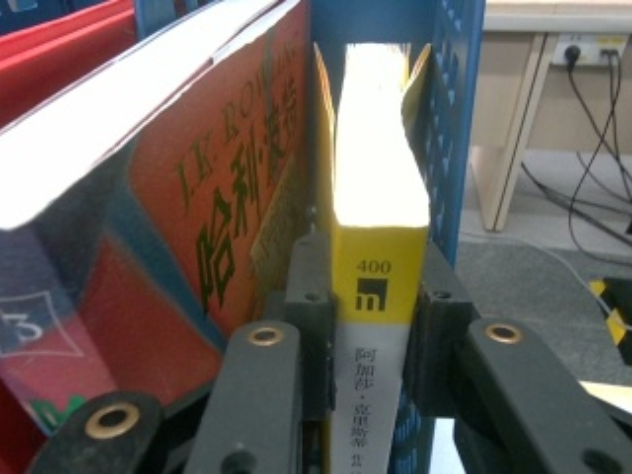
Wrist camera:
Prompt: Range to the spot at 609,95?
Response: Close to 120.6 cm.

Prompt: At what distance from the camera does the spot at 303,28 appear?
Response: It's roughly 16.8 cm from the lens.

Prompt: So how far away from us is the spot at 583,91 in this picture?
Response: The depth is 121.4 cm.

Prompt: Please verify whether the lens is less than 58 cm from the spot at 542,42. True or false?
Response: False

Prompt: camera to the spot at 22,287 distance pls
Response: Around 4.6 cm.

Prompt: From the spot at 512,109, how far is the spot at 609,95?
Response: 25.5 cm or so.

